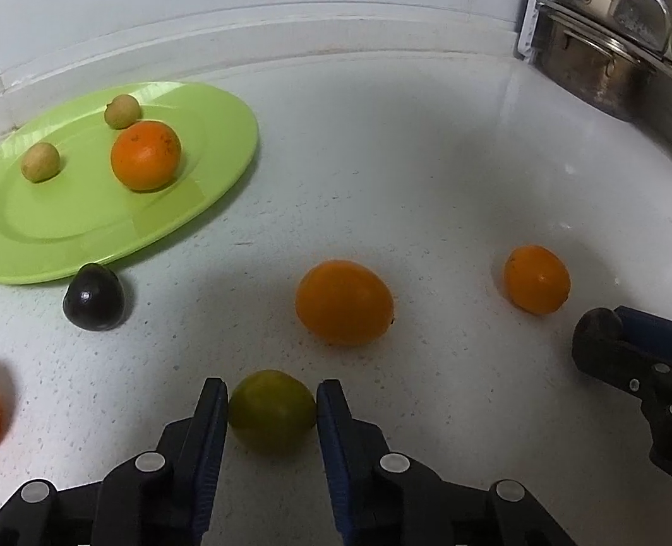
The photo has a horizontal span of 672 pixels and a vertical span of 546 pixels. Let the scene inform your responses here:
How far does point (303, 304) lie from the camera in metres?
0.140

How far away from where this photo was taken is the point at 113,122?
23.6cm

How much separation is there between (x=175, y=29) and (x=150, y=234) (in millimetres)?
274

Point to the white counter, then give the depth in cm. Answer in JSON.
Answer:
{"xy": [402, 166], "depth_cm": 24.4}

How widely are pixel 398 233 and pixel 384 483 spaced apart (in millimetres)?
145

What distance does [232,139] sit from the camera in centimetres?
21.7

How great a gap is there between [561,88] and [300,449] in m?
0.608

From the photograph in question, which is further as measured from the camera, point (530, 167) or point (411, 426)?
point (530, 167)

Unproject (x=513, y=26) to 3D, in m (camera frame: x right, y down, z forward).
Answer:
(0.314, -0.408, 0.506)

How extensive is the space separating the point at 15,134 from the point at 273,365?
0.926 feet

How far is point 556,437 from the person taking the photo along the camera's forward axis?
0.134 m

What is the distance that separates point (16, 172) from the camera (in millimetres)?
199

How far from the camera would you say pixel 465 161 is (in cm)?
26.2

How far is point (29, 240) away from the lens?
0.530 ft

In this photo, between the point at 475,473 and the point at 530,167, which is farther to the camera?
the point at 530,167

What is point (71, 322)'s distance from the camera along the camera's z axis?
142mm

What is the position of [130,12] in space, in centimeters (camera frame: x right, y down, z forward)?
(-17.7, -24.9, 26.4)

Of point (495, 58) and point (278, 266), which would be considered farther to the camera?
point (495, 58)
